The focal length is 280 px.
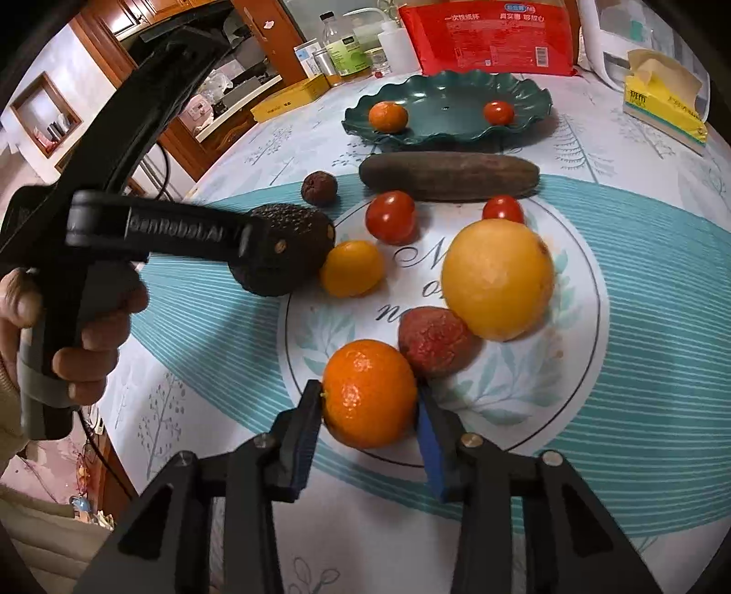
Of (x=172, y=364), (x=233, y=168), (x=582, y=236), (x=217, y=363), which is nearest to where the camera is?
(x=582, y=236)

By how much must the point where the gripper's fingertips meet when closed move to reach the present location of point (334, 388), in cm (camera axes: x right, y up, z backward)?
(-1.3, 0.9, 2.8)

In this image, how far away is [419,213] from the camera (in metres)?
0.184

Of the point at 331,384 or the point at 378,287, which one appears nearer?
the point at 331,384

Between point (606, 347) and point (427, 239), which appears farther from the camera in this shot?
point (427, 239)

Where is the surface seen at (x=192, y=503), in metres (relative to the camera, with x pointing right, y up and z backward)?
(-0.045, -0.048, -0.049)

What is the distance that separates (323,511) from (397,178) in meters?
0.207

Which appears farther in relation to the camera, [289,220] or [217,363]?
[217,363]

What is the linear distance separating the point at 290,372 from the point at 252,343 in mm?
43

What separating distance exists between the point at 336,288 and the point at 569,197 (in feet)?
0.568

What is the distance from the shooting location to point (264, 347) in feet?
0.576

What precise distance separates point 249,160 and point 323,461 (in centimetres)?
46.5

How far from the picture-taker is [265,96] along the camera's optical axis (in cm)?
125.4

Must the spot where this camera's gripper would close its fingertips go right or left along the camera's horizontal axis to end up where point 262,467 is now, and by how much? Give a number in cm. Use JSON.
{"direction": "left", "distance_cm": 3.0}

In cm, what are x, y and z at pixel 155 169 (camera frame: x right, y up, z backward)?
(-111.5, 76.4, -100.8)

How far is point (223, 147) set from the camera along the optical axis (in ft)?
3.731

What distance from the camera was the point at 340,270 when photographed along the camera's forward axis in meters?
0.150

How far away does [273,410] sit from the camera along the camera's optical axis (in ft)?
0.494

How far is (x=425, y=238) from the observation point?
0.171 metres

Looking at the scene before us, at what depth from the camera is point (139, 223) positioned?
0.214 feet

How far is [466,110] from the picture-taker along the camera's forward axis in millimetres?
232

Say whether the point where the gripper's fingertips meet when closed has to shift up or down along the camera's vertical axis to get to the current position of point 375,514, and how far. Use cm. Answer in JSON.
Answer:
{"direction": "down", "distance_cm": 5.6}

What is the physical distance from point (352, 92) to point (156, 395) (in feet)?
1.899

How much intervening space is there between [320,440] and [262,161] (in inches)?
15.75

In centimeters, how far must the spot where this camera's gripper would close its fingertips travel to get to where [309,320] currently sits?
6.5

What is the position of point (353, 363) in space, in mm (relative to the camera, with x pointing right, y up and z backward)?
(-5, -18, -101)

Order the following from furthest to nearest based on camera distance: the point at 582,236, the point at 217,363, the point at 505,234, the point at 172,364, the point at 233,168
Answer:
the point at 233,168 → the point at 172,364 → the point at 217,363 → the point at 582,236 → the point at 505,234
